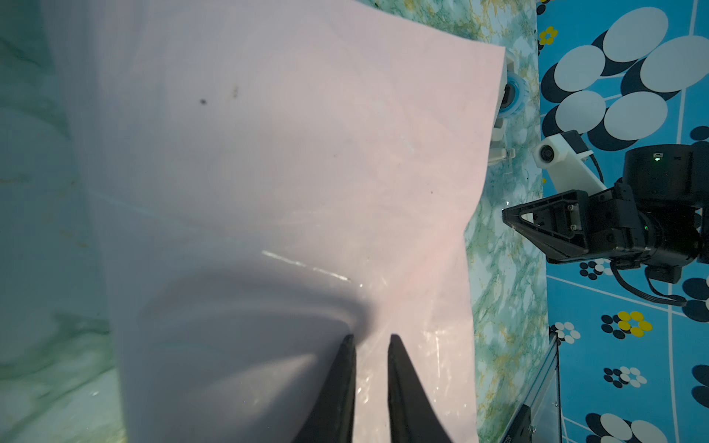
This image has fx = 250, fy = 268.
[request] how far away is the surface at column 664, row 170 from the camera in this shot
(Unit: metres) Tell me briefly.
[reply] About 0.260m from the camera.
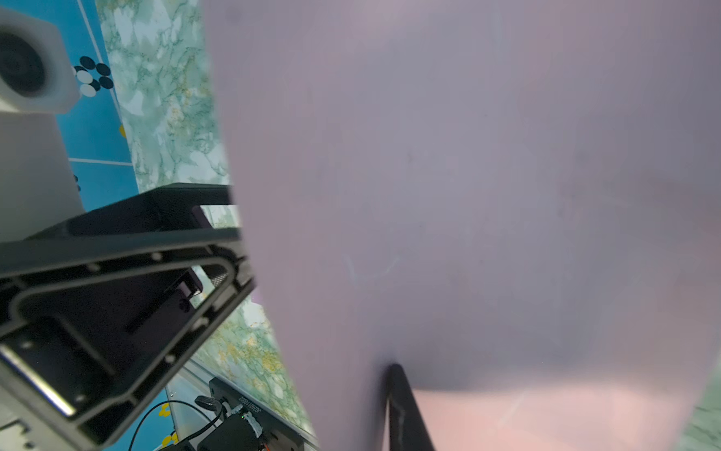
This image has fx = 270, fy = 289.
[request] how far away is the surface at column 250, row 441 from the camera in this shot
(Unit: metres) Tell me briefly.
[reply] About 0.384m from the camera.
